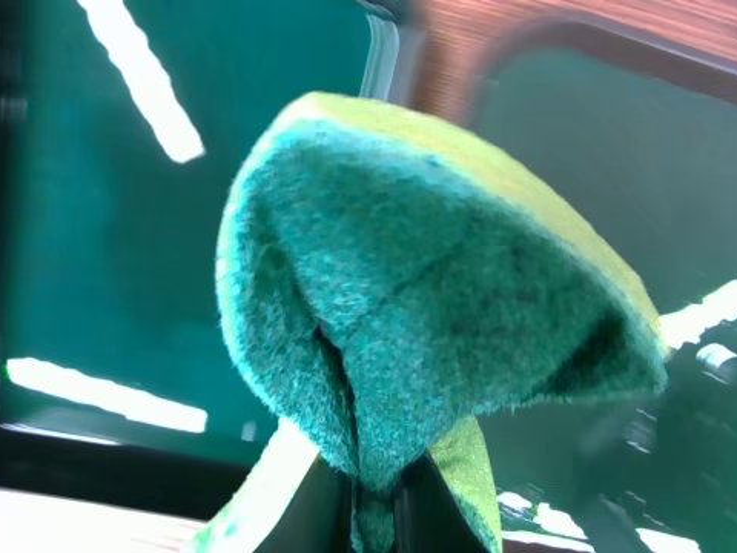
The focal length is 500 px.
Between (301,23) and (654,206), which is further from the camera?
(654,206)

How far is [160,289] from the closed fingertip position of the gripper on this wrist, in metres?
0.199

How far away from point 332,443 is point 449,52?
21.7cm

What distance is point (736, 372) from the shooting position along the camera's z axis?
0.284 m

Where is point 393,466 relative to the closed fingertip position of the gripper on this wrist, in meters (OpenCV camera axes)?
(0.003, -0.006, -0.021)

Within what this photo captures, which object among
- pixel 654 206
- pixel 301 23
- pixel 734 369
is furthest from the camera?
pixel 734 369

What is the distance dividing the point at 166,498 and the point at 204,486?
0.070ft

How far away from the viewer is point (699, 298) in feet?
0.893

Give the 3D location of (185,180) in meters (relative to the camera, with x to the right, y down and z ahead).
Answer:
(-0.090, -0.047, 0.247)

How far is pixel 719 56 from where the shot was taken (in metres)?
0.244

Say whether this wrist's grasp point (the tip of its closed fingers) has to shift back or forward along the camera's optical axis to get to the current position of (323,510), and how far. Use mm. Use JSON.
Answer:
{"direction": "back", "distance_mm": 28}

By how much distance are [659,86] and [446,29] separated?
11.1 cm

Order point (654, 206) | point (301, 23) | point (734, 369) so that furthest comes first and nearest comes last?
point (734, 369) → point (654, 206) → point (301, 23)

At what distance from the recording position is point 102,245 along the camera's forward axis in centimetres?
25.3

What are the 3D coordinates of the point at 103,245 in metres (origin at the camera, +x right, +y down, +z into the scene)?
(-0.134, -0.016, 0.253)

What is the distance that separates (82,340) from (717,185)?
1.135 feet

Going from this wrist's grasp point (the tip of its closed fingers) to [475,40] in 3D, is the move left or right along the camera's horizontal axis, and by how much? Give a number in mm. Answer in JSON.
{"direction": "right", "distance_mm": 51}

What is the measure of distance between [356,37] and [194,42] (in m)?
0.076

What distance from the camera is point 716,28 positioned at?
241 mm

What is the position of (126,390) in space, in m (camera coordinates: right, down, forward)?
(-0.132, 0.063, 0.273)

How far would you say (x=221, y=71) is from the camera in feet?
0.772

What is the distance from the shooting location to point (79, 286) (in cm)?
25.8

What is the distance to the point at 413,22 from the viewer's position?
23.5 cm

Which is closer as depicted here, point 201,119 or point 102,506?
point 201,119

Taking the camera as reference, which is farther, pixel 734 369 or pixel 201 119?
pixel 734 369

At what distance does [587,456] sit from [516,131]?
195 mm

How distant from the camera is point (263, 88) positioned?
0.780 ft
